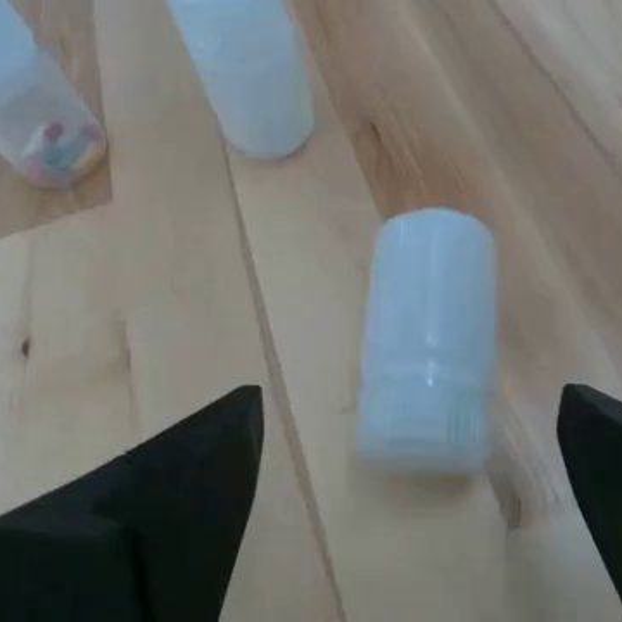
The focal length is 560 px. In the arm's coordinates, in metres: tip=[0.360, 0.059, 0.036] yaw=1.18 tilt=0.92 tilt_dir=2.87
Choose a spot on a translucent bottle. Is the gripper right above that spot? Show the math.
Translucent bottle: at (427, 337)
Spot straight below the gripper: (424, 450)
Error right in the image ≈ 0.002 m
Error up in the image ≈ 0.024 m
Image right, in the arm's axes = (cos(yaw), sin(yaw)) = (cos(1.18), sin(1.18)) = (0.381, 0.925)
Image up, in the arm's axes = (-sin(yaw), cos(yaw)) = (-0.925, 0.381)
Move = error right · image right + error up · image up = 0.002 · (0.381, 0.925) + 0.024 · (-0.925, 0.381) = (-0.021, 0.011) m
Goal = tip + move = (0.360, 0.059) + (-0.021, 0.011) = (0.339, 0.070) m
Length of the move = √((-0.021)² + 0.011²) = 0.024 m
Lined up (within 0.02 m)? 0.024 ≥ 0.02, so no
